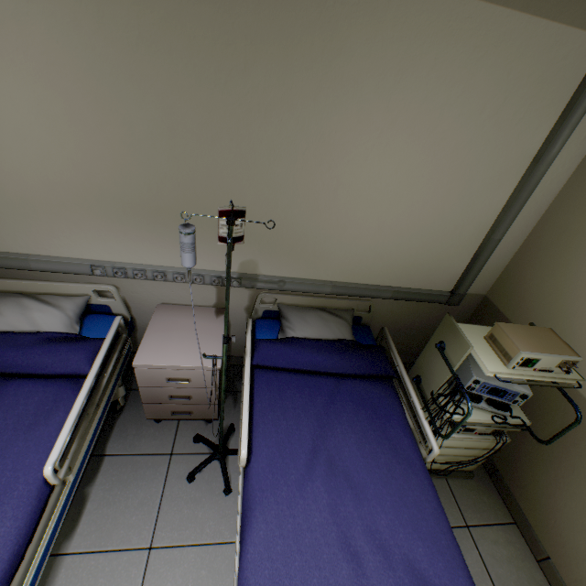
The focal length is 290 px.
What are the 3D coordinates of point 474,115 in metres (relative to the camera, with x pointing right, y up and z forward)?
(1.00, 0.98, 1.62)

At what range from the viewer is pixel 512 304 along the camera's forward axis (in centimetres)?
221

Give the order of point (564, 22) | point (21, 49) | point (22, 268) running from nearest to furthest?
point (21, 49), point (564, 22), point (22, 268)

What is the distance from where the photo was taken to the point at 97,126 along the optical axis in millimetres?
1492

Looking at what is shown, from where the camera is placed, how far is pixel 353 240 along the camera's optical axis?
80.0 inches

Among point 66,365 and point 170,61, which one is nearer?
point 170,61

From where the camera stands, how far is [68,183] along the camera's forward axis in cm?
164

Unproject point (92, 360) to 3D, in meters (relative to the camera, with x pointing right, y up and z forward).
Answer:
(-1.16, -0.39, 1.70)

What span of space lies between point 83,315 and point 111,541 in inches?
53.5

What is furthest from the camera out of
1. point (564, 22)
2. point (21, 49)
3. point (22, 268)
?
point (22, 268)

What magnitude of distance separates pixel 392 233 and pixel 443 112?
2.40 feet

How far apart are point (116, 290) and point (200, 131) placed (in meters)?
1.19

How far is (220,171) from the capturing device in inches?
66.1

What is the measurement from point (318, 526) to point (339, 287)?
143 centimetres

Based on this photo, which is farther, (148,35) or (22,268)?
(22,268)

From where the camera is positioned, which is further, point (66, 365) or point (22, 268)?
point (22, 268)

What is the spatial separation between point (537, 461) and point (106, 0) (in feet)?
11.3

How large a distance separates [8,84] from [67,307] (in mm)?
1174

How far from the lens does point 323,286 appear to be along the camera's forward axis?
2195 millimetres

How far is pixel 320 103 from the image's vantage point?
4.98 ft

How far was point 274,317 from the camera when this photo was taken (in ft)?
7.70

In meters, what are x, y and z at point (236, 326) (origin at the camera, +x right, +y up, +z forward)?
(-0.47, -0.28, 2.43)

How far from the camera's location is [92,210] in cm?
175
